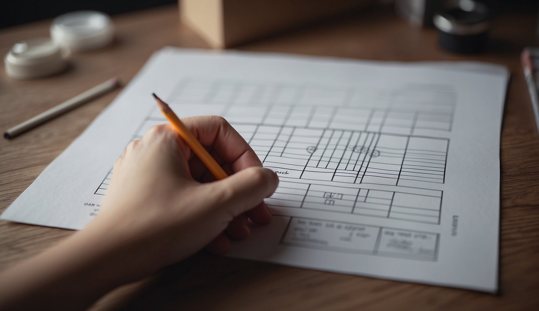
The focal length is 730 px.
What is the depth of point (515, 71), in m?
0.738
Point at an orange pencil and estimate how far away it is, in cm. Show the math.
Position in the image: (191, 140)
Edge pixels: (151, 94), (222, 178)
Apparent size = √((222 − 151)² + (178 − 94)²) = 110 px
Physical size ≈ 7.7 cm
Distance = focal length × physical size ÷ apparent size = 730 × 7.7 ÷ 110 = 51.1 cm
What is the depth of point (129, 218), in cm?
46.7
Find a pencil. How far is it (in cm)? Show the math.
Position in the image: (62, 108)
Edge pixels: (4, 136), (119, 81)
Apparent size = √((119 − 4)² + (136 − 81)²) = 127 px
Physical size ≈ 12.0 cm
Distance = focal length × physical size ÷ apparent size = 730 × 12.0 ÷ 127 = 69.0 cm
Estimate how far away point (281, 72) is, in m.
0.744
